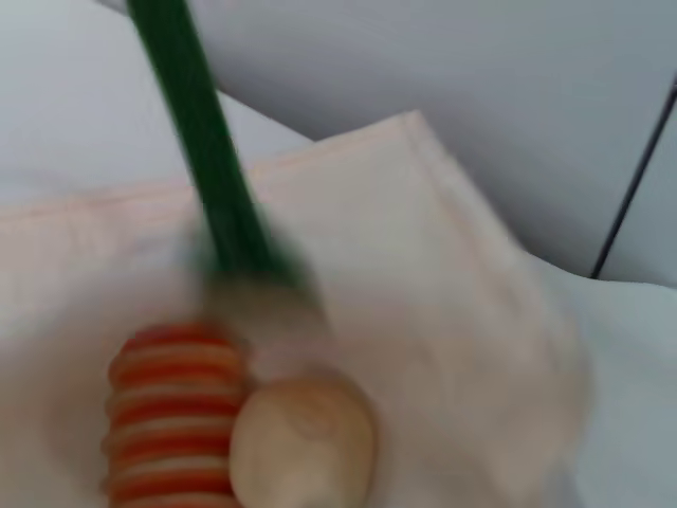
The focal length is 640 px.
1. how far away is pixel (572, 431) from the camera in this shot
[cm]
30.7cm from the camera.
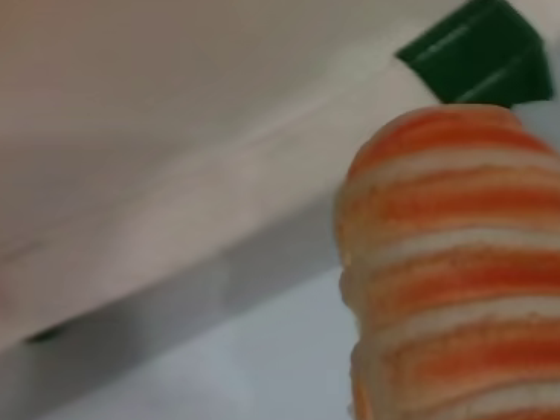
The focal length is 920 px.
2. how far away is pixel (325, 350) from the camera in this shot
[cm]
30.5cm from the camera.
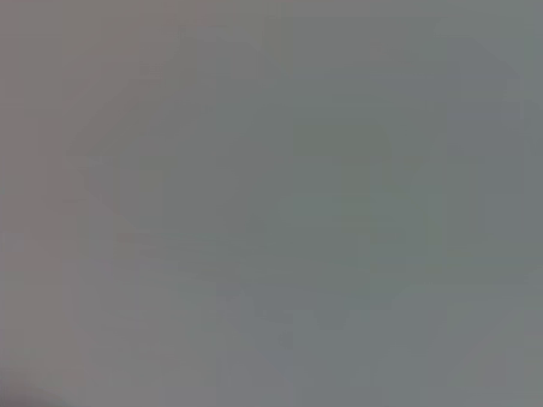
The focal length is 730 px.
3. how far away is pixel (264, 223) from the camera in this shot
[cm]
34.1cm from the camera.
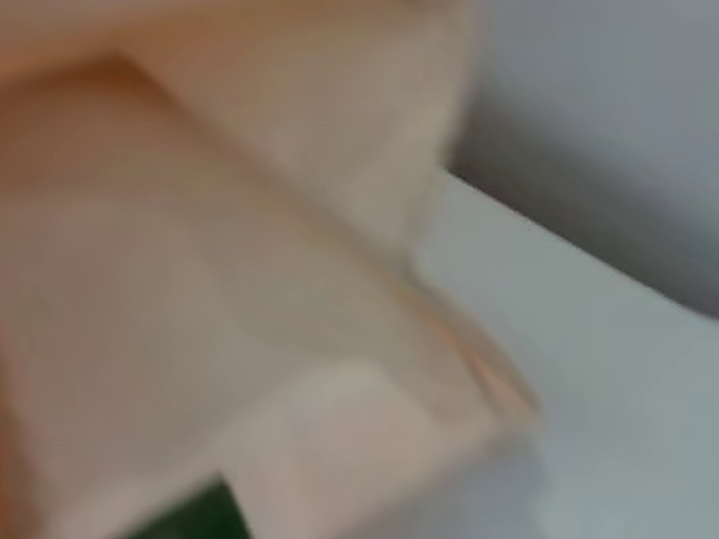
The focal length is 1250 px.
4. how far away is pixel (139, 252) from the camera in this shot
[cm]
38.3cm from the camera.
